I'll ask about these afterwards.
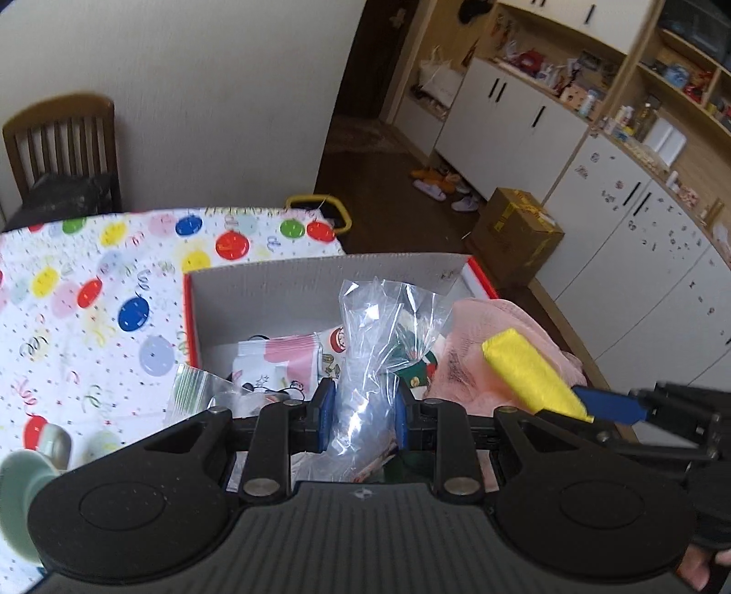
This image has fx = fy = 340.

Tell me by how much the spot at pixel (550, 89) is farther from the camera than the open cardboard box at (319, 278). It's 1.280m farther away.
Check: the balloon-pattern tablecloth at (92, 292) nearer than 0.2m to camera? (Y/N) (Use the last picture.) N
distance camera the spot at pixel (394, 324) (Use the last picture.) About 0.152m from the camera.
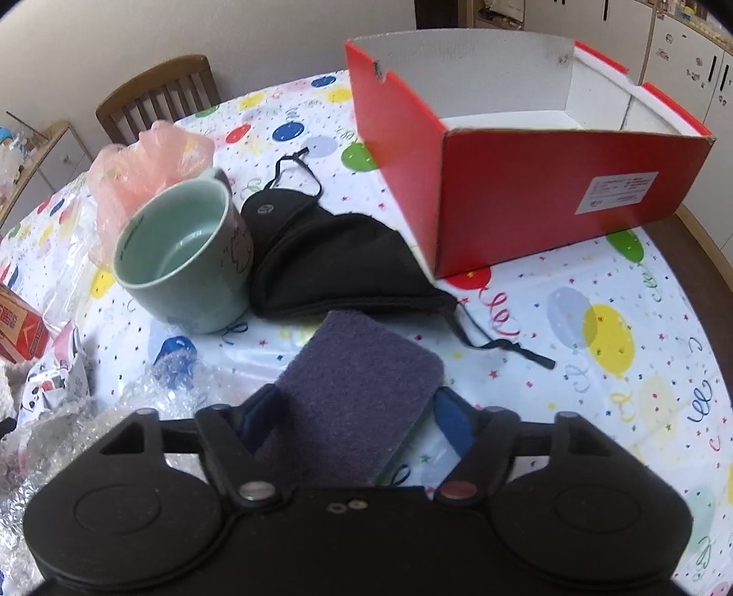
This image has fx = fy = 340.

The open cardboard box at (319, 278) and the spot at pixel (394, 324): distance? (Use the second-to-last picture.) Just about 0.163m.
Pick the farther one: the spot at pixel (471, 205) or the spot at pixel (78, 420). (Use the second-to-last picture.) The spot at pixel (471, 205) lies farther out.
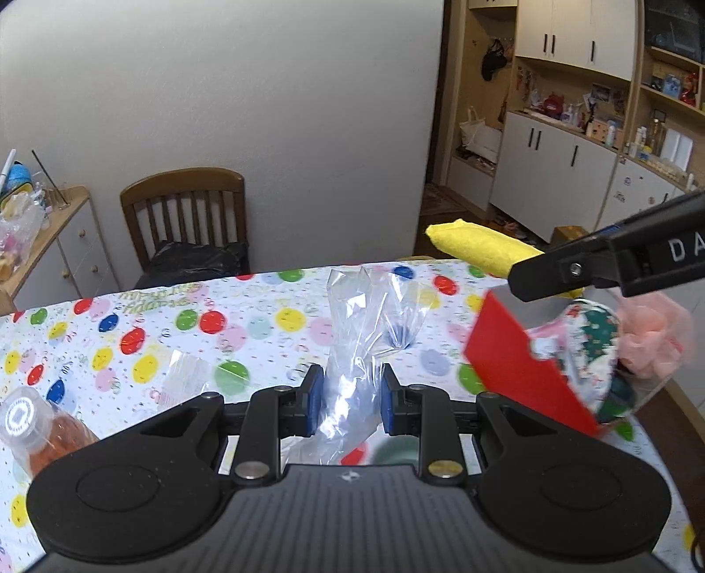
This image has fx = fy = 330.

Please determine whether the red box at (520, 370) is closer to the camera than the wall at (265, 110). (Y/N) Y
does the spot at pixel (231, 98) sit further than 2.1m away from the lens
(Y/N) N
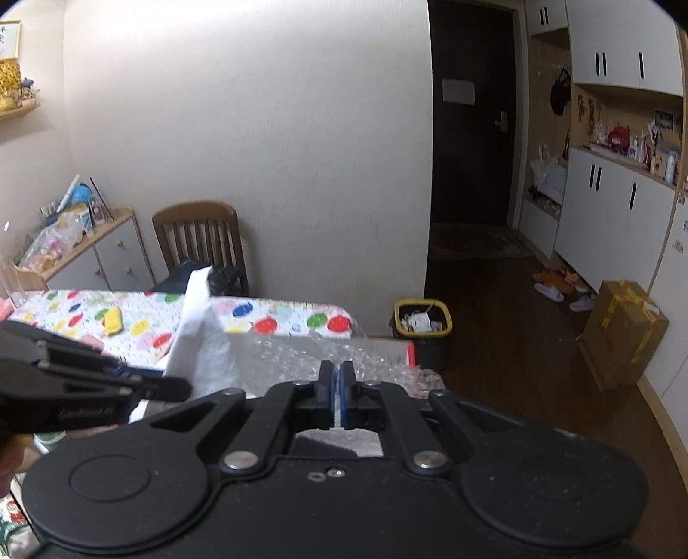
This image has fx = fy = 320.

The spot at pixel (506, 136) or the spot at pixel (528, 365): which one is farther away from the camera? the spot at pixel (506, 136)
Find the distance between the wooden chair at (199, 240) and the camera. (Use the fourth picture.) That's 1.293m.
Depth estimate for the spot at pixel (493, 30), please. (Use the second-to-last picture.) About 2.064m.
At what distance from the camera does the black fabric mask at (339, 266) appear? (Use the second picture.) That's 0.187m.
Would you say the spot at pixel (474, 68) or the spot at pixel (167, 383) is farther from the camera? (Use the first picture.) The farther one is the spot at pixel (474, 68).
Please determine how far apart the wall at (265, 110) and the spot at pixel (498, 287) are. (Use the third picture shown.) Looks like 0.947m.
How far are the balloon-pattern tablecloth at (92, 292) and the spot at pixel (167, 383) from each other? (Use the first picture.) I'd say 0.160m.
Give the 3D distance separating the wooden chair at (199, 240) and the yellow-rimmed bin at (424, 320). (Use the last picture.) About 1.026m.
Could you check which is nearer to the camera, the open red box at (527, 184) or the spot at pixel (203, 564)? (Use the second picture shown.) That's the spot at pixel (203, 564).
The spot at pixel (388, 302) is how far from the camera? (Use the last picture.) Looks like 1.428m.
